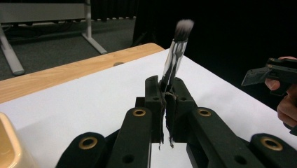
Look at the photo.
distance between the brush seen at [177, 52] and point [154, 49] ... 582 millimeters.
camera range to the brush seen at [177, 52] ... 76 millimeters.
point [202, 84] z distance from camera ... 483 millimeters.
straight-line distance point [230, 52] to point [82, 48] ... 1403 millimeters.
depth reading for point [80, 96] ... 345 millimeters.
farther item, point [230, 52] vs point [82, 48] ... Point [82, 48].
